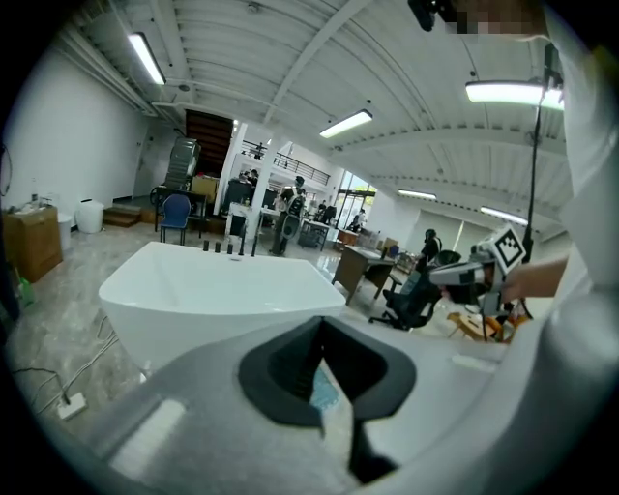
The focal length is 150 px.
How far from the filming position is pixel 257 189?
3170 mm

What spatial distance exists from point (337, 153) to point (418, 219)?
4094 mm

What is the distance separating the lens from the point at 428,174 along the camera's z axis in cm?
295.6

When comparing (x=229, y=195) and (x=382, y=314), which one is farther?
(x=229, y=195)

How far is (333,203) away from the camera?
17.448 feet

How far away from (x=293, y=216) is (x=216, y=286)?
7.487ft

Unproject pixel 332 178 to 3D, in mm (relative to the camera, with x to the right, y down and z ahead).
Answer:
(569, -2512, 5164)

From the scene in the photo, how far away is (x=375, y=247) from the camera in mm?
5778

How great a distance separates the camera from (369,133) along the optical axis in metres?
2.399

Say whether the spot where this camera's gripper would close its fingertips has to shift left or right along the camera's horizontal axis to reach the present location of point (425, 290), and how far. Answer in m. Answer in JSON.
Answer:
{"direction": "right", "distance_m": 1.067}

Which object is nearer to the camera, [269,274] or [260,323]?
[260,323]

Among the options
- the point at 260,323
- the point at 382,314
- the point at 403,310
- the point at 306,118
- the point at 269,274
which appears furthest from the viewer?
the point at 306,118

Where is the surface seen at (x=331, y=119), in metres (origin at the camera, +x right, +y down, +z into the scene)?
(0.274, -2.436, 2.296)

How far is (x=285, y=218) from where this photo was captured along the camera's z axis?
112.44 inches

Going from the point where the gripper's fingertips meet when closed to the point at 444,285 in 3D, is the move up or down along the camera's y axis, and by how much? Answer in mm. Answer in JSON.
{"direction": "down", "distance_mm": 28}

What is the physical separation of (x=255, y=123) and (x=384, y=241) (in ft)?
19.119

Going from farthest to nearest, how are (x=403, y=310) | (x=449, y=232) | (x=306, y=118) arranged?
1. (x=449, y=232)
2. (x=306, y=118)
3. (x=403, y=310)

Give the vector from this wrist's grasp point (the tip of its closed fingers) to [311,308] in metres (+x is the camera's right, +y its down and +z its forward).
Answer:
(-0.039, 0.335, 0.738)

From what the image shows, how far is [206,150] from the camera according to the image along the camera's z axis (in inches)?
125.41

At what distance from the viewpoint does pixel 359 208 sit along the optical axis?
5.241 m

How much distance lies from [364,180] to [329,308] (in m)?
4.832

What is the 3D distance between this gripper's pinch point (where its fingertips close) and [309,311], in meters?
0.819

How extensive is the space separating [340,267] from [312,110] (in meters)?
2.878

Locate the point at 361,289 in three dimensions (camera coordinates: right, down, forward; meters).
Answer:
(0.863, 0.864, 2.719)

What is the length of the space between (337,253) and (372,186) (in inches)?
107.81

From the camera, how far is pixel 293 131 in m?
3.069

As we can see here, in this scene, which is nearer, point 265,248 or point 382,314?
point 382,314
